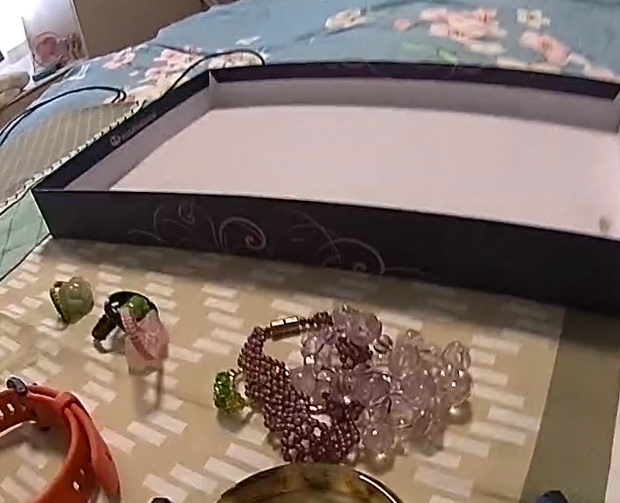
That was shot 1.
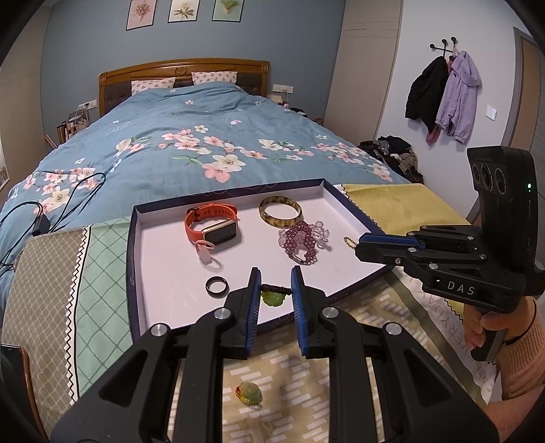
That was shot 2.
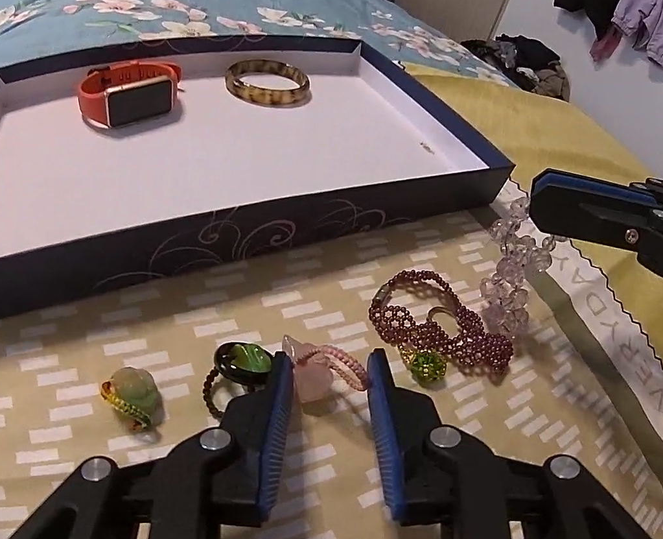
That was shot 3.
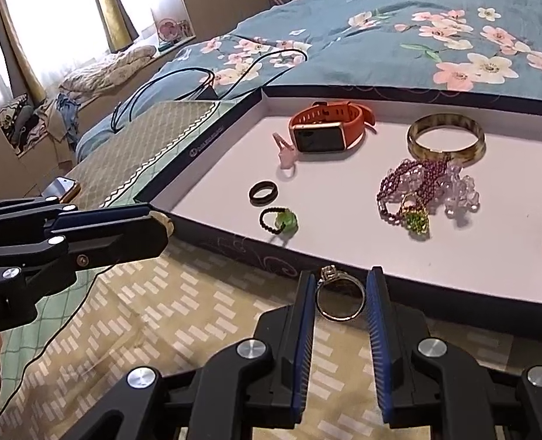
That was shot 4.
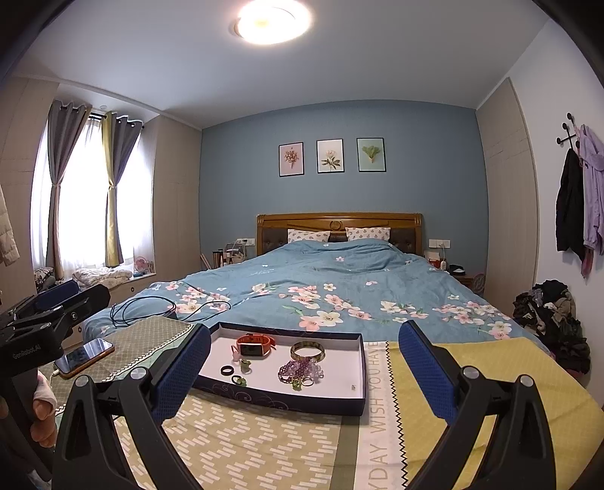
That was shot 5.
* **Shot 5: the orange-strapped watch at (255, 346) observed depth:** 0.392 metres.
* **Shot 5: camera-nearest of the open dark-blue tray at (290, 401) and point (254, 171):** The open dark-blue tray at (290, 401).
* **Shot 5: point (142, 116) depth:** 1.888 metres.
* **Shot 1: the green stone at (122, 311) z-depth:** 0.200 metres.
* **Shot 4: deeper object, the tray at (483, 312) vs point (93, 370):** Point (93, 370).
